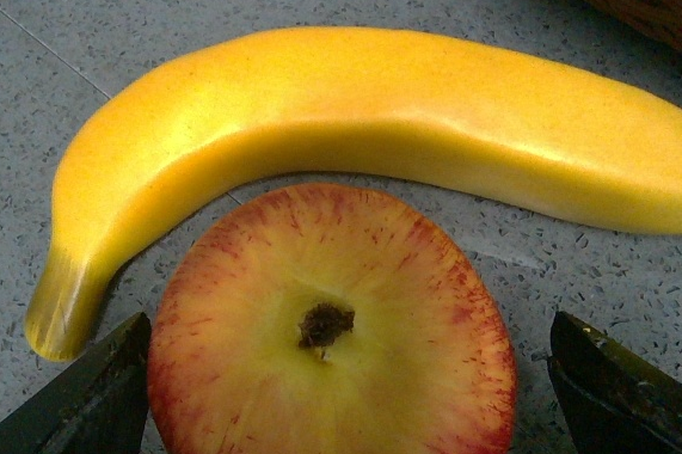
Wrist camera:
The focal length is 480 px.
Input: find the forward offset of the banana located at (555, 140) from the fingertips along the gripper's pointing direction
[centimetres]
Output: 3.3 cm
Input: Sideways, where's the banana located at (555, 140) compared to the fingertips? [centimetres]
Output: Right by 5.4 cm
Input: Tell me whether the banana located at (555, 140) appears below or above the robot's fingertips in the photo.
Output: Above
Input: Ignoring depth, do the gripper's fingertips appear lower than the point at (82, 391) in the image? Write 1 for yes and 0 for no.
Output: 0
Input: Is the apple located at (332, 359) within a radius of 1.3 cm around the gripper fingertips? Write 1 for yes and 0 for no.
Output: 0
